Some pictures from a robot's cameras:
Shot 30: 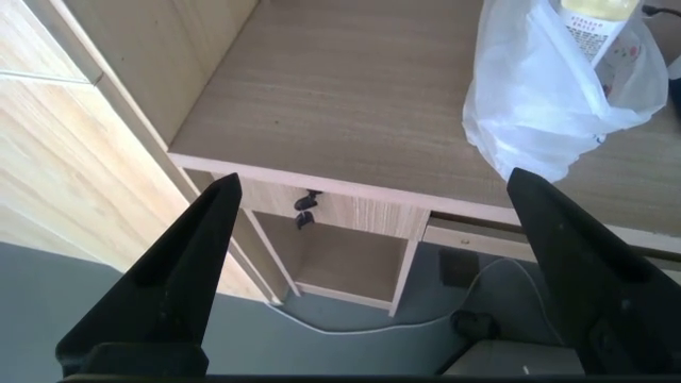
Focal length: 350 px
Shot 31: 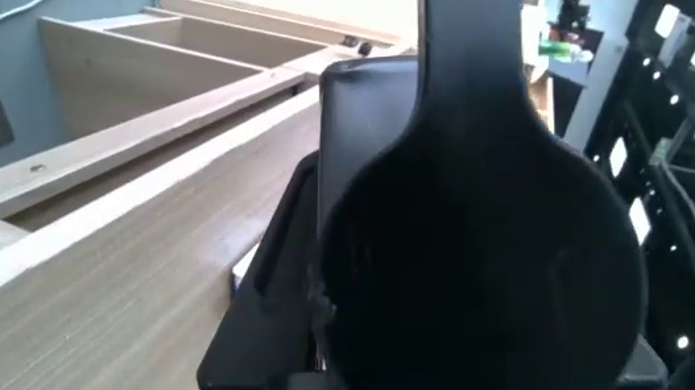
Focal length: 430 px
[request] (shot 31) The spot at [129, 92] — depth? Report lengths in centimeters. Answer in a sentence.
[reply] The distance between the lens and the spot at [129, 92] is 88.8 centimeters.
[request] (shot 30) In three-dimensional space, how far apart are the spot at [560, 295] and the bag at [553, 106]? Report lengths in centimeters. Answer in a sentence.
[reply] Taking depth into account, the spot at [560, 295] and the bag at [553, 106] are 25.0 centimeters apart.
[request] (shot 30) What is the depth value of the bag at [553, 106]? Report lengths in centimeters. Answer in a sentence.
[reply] Seen from the camera, the bag at [553, 106] lies at a depth of 29.3 centimeters.
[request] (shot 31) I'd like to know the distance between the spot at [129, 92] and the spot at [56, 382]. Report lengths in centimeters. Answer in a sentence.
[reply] The real-world distance between the spot at [129, 92] and the spot at [56, 382] is approximately 71.9 centimeters.
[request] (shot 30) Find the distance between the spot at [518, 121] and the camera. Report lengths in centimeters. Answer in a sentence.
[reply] The spot at [518, 121] has a depth from the camera of 31.1 centimeters.
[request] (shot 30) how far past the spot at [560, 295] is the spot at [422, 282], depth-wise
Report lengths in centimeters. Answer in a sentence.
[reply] The distance from the camera to the spot at [422, 282] exceeds that to the spot at [560, 295] by 95.8 centimeters.
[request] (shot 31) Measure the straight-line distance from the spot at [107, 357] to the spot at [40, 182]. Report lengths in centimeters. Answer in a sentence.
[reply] The spot at [107, 357] and the spot at [40, 182] sit about 15.2 centimeters from each other.
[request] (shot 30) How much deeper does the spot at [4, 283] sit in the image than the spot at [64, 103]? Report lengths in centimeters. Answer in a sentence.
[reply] The front-to-back separation from the spot at [64, 103] back to the spot at [4, 283] is 76.0 centimeters.
